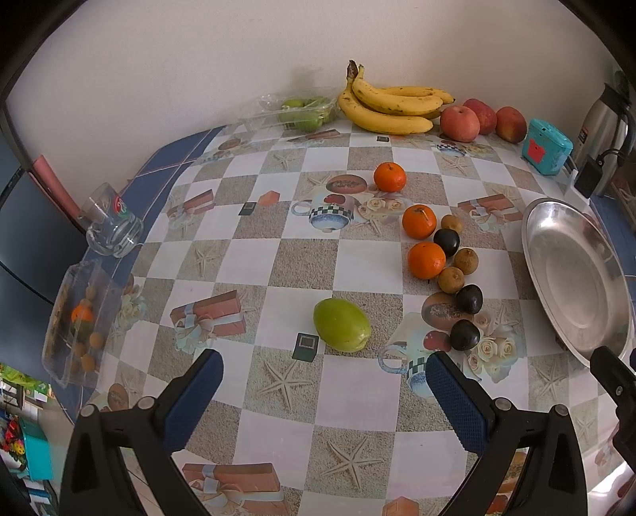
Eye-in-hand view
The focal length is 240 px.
If the camera image is displayed rotated a half-turn, which side, right or left, would the small dark fruit at <469, 300> be on relative to the green fruit at <341, 323>? Return JSON.
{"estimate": "left"}

If the image were rotated by four quarter turns, would the small dark fruit at <469, 300> sit on the left or right? Return JSON.
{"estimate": "right"}

